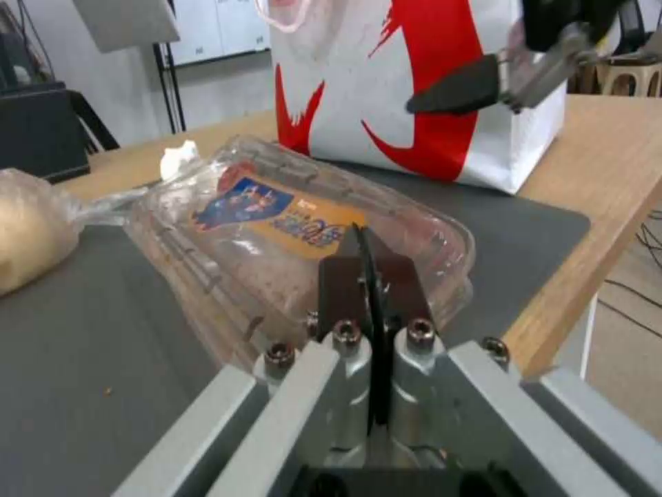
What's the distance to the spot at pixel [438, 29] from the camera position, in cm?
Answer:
23.0 cm.
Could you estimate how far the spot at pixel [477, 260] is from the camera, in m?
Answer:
0.194 m.
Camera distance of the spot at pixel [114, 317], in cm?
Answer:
18.7 cm.
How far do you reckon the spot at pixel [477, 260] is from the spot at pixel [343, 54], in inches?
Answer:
6.7 in.
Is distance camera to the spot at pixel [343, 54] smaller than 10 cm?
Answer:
No.
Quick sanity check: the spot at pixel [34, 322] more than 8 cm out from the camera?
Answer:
Yes.
